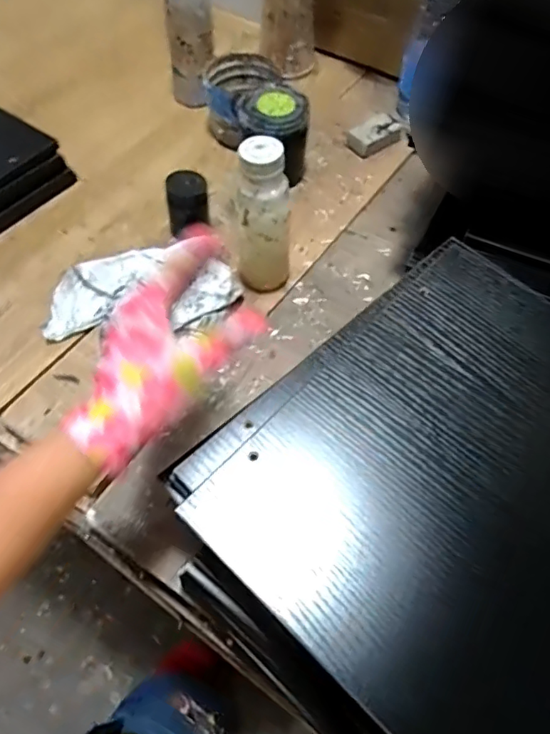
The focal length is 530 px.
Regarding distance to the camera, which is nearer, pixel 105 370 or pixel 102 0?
pixel 105 370

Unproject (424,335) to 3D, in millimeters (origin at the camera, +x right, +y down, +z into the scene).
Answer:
(113, -24, 403)

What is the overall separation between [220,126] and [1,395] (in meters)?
0.44

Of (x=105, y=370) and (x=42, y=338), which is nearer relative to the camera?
(x=105, y=370)

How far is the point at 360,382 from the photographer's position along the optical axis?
38.3 centimetres

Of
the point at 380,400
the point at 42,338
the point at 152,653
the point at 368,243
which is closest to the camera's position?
the point at 380,400

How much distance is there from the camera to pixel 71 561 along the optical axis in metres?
1.21

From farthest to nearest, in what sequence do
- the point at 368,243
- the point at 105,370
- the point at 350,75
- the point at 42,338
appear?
the point at 350,75
the point at 368,243
the point at 42,338
the point at 105,370

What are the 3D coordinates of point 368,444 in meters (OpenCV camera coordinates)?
(0.063, 0.052, 0.362)

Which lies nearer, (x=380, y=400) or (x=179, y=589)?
(x=380, y=400)

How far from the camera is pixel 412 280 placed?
1.423 feet

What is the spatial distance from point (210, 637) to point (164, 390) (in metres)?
0.27

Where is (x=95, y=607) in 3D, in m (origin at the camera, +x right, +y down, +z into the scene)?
(-0.399, 0.533, 1.183)

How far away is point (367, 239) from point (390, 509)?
15.55 inches

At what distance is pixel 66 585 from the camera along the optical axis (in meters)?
1.19

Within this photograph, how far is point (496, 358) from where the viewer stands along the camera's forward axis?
0.40 m

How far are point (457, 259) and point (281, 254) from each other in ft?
0.63

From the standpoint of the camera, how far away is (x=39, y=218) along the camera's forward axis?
656 millimetres

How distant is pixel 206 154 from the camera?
2.427 feet

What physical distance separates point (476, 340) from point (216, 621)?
298 millimetres

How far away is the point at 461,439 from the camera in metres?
0.36

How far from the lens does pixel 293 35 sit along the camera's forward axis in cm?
77.3

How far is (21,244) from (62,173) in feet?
0.35
